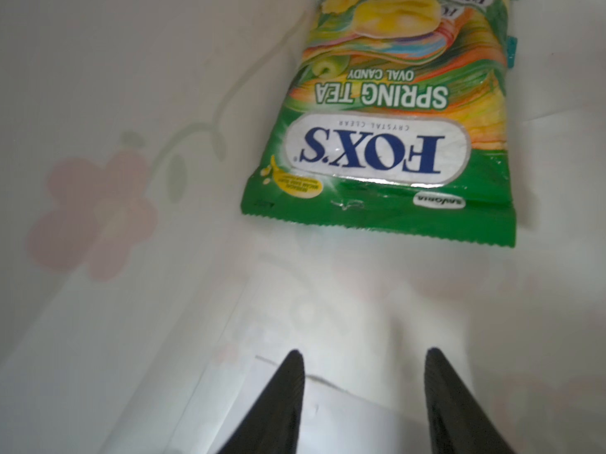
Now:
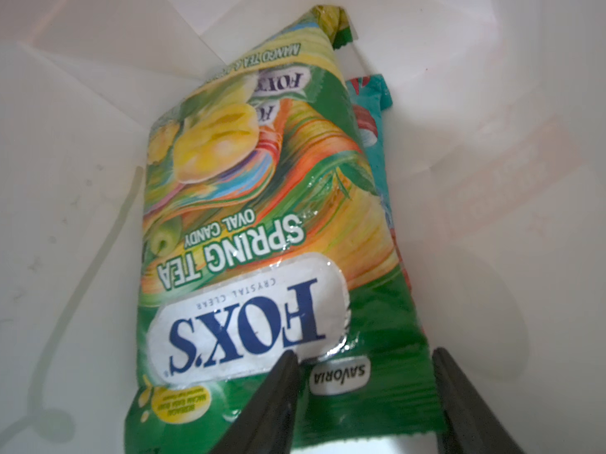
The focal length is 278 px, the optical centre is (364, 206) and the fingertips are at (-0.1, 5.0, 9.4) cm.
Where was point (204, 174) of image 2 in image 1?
[382, 34]
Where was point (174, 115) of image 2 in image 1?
out of view
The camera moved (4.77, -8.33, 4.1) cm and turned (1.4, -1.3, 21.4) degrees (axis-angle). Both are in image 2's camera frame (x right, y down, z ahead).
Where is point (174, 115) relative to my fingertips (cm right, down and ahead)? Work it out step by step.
Same point in image 1: out of view, so can't triangulate
Estimated depth ≈ 14.1 cm
Right of the camera ≈ -9.7 cm
Down from the camera ≈ -4.4 cm
Offset = (right, down, depth) - fingertips = (-9.7, -4.4, 14.1) - (-0.1, 5.0, 9.4) = (-9.6, -9.4, 4.7) cm
Between the fingers? no
